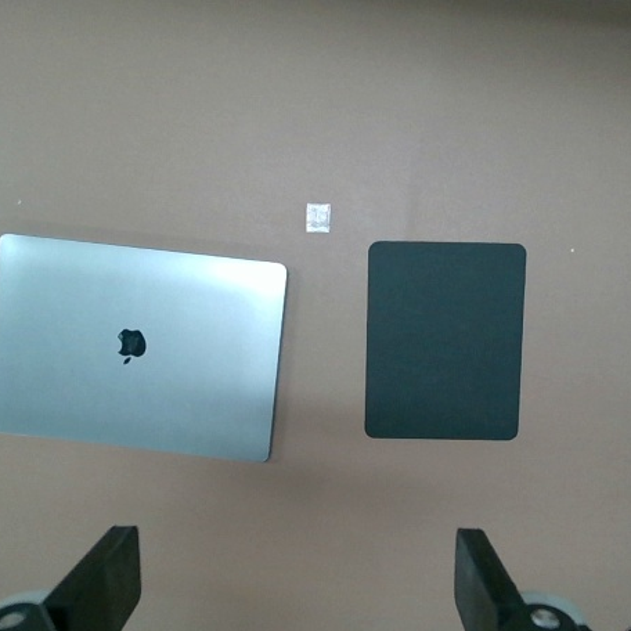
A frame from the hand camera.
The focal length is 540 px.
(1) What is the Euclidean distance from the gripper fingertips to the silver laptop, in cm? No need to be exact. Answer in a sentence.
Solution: Distance is 45 centimeters.
